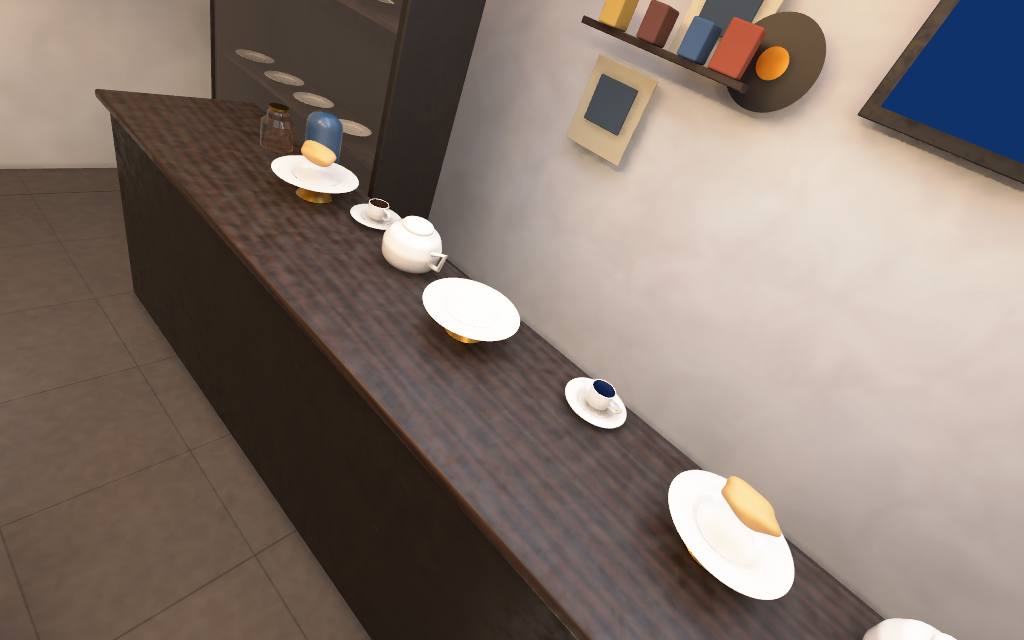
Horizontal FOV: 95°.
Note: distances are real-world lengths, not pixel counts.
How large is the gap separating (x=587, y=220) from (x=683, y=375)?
1.026m

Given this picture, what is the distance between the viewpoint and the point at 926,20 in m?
1.589

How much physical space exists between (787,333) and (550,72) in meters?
1.854

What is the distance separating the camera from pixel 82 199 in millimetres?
2656

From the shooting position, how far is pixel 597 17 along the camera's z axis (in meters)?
2.380

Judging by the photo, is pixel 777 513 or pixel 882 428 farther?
pixel 777 513

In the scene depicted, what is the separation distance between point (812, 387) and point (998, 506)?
0.763 m

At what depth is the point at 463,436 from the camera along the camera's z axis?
1.036 meters

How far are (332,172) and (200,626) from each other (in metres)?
1.482

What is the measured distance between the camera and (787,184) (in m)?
2.049

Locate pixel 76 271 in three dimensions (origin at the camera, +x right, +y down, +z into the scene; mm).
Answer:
(-2081, -232, 2236)

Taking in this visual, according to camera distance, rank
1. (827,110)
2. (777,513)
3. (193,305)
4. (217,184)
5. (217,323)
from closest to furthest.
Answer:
(217,184), (217,323), (193,305), (827,110), (777,513)

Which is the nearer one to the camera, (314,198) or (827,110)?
(314,198)

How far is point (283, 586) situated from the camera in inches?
59.56

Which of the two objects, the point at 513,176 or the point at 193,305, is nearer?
the point at 193,305

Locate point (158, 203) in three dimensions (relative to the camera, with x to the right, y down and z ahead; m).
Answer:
(-1.281, -0.422, 1.695)

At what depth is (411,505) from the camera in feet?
3.628

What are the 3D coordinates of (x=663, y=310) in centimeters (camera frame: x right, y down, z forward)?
(82.7, -5.2, 255.5)

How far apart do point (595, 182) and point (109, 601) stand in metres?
2.594

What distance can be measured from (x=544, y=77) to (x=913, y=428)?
2473 mm

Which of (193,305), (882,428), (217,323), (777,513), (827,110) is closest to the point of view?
(217,323)

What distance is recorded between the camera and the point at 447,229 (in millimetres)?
3448

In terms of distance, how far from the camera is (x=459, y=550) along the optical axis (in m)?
1.025
